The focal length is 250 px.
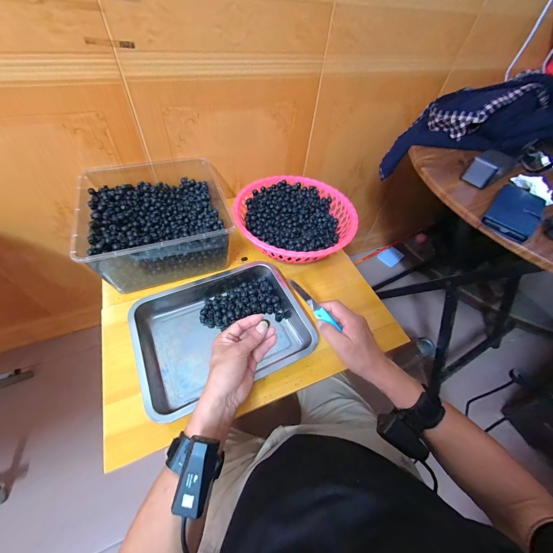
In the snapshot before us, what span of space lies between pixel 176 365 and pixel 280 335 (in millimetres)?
209

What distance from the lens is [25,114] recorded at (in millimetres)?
489

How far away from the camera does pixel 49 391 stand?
2.797 ft

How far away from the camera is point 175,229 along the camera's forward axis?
639 millimetres

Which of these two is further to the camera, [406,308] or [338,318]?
[406,308]

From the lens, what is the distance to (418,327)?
1136 mm

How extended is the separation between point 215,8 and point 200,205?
0.381 metres

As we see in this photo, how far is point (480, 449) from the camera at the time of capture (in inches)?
13.10

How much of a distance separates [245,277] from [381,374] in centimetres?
35.3

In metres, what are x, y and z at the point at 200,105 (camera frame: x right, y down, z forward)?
(-0.176, -0.398, 0.591)

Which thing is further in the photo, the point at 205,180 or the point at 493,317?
the point at 493,317

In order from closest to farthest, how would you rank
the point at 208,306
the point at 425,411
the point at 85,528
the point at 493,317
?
the point at 425,411 → the point at 208,306 → the point at 85,528 → the point at 493,317

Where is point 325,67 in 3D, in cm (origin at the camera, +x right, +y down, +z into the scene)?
(12.0, -51.5, 62.6)

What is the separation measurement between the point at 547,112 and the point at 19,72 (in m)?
1.100

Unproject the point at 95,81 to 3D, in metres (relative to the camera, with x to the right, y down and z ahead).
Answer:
(-0.351, -0.378, 0.492)

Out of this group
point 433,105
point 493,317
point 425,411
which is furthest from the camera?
point 493,317

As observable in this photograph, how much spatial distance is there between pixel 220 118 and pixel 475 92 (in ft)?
1.980

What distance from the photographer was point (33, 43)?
42.9cm

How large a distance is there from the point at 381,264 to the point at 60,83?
1333 millimetres

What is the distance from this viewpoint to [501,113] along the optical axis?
57.8 centimetres

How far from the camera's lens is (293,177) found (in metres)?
0.717

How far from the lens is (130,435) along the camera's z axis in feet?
1.380

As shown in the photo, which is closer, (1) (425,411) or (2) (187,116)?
(1) (425,411)
